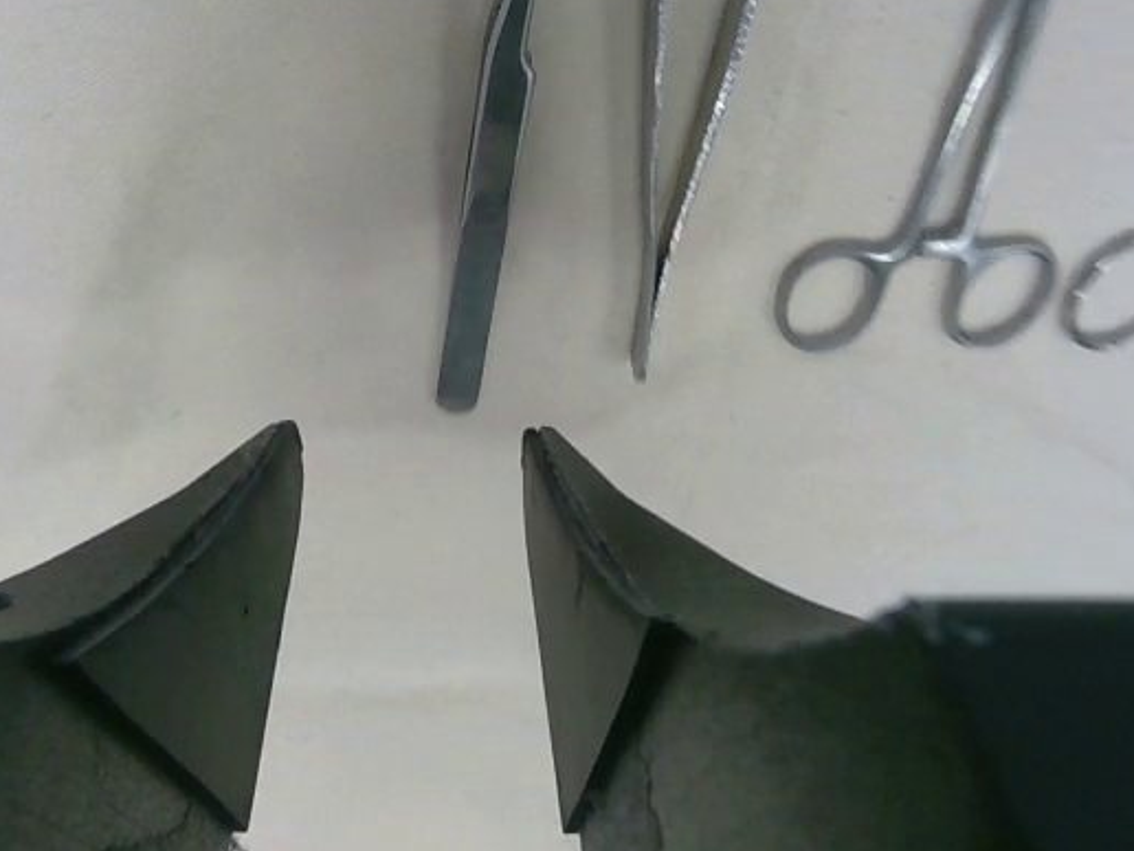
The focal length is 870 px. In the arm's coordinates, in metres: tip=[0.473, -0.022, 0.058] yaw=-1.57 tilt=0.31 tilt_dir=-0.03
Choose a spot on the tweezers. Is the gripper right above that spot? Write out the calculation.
Tweezers: at (508, 78)
Going straight down, the gripper lands at: (420, 321)
Error right in the picture ≈ 0.016 m
Error up in the picture ≈ 0.052 m
Picture right, in the arm's axes = (cos(yaw), sin(yaw)) = (cos(-1.57), sin(-1.57)) = (0.001, -1.000)
Picture up, in the arm's axes = (-sin(yaw), cos(yaw)) = (1.000, 0.001)
Move = error right × picture right + error up × picture up = 0.016 × (0.001, -1.000) + 0.052 × (1.000, 0.001) = (0.052, -0.016) m
New position = tip + move = (0.473, -0.022) + (0.052, -0.016) = (0.525, -0.038) m
Distance to move = √(0.052² + (-0.016)²) = 0.054 m
Lined up (within 0.02 m)? 0.054 ≥ 0.02, so no
